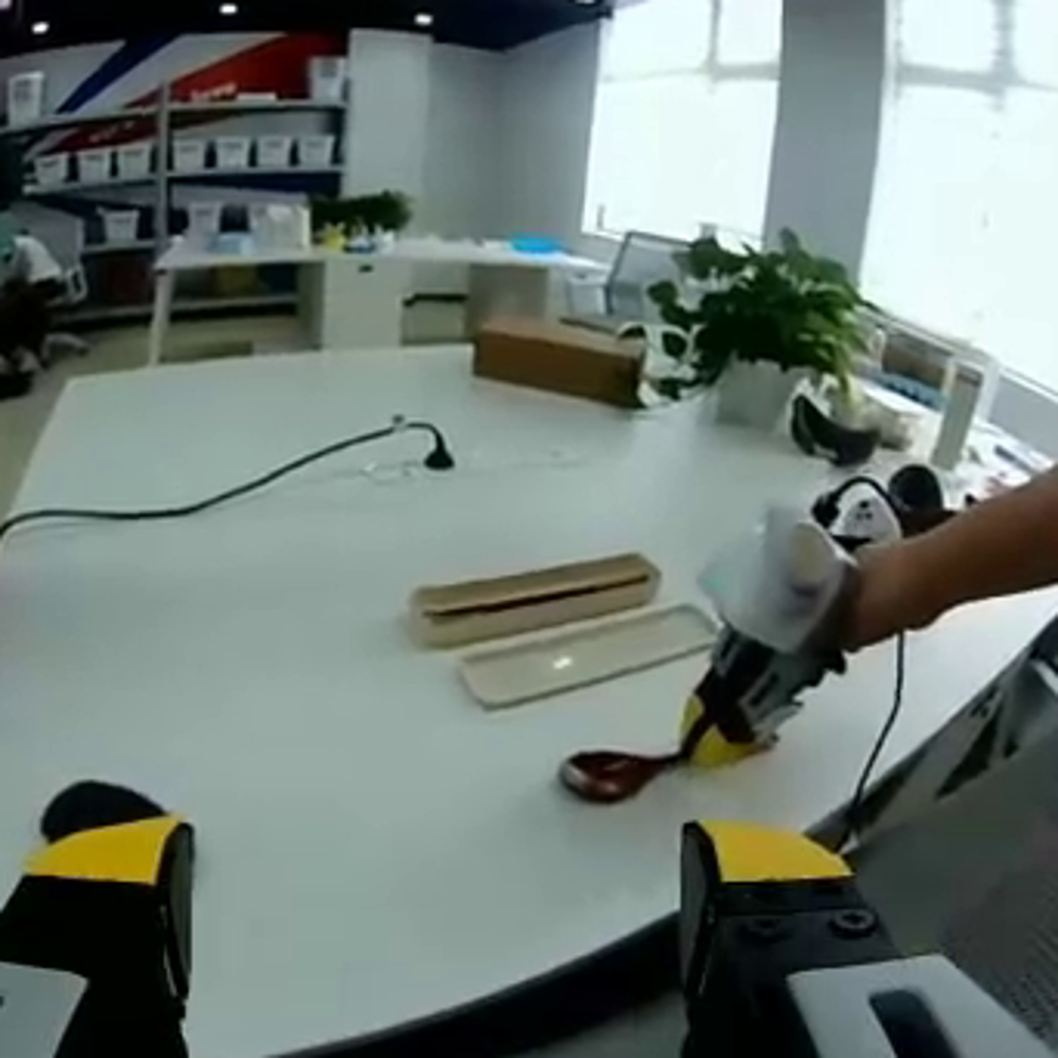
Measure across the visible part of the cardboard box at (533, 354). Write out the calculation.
Actual size: about 30.3 cm
Opposite edges: (474, 343), (638, 374)
Size in pixels = sqrt((638 - 474)^2 + (374 - 343)^2) = 167 px
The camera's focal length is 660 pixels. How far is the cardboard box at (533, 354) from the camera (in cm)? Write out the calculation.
Depth = focal length * actual size / size in pixels = 660 * 30.3 / 167 = 119.7 cm
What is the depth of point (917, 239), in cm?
212.1
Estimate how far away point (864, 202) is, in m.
2.239
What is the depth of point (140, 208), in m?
4.685
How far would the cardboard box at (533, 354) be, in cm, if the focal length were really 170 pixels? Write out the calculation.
Depth = focal length * actual size / size in pixels = 170 * 30.3 / 167 = 30.8 cm
